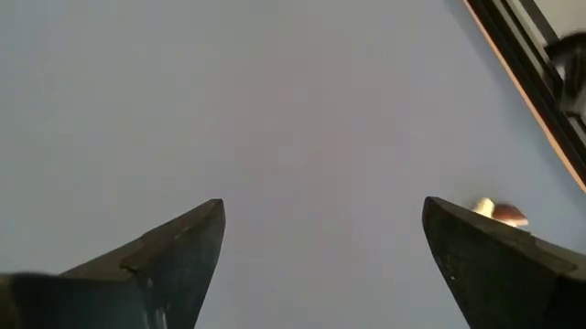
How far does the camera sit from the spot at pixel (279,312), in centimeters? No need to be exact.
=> The spot at pixel (279,312) sits about 23 cm away.
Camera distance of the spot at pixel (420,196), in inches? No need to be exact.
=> Its depth is about 10 in.
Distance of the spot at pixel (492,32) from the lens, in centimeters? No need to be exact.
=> Roughly 28 cm.
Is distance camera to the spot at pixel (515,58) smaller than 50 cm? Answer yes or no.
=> yes
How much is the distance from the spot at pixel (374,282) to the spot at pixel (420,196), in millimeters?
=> The distance is about 83 mm.
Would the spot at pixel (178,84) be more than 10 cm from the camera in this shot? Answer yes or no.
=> yes
